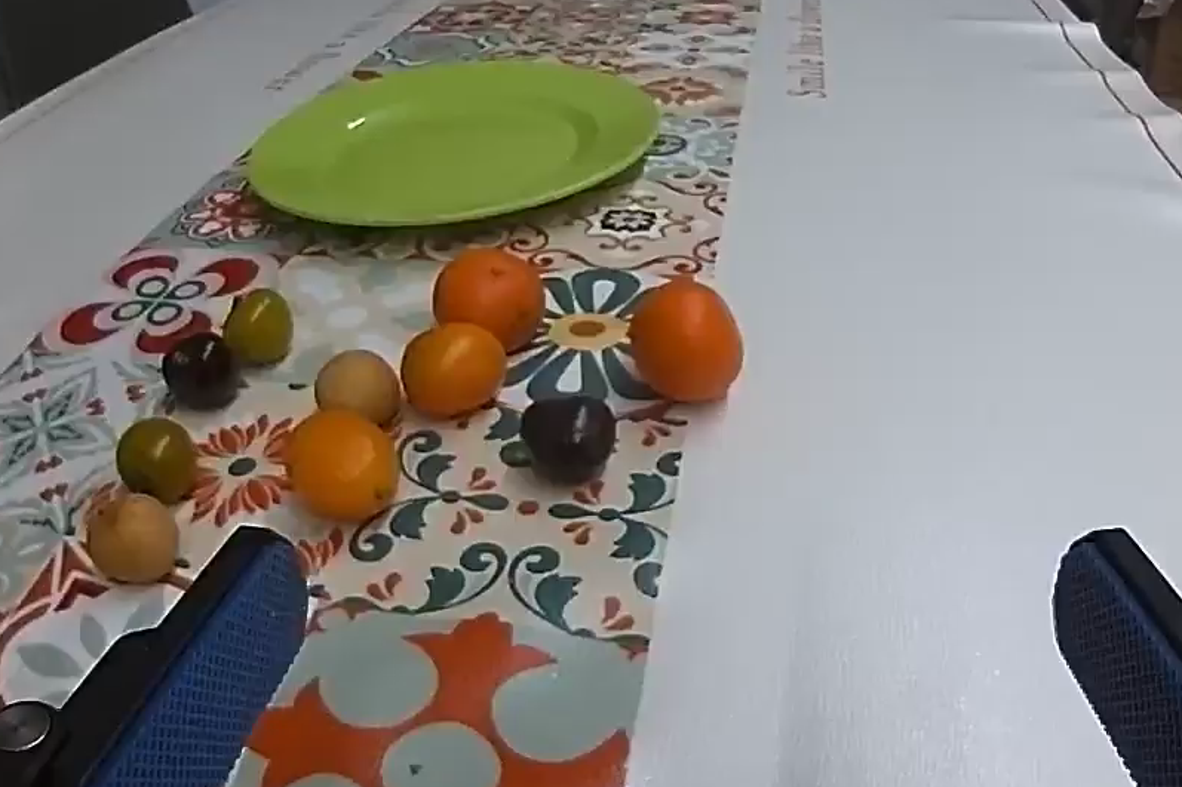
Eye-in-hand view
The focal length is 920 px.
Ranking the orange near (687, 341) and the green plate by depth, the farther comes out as the green plate.
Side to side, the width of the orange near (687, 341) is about 3.3 cm.
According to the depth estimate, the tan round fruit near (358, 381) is 27.8 cm from the camera.
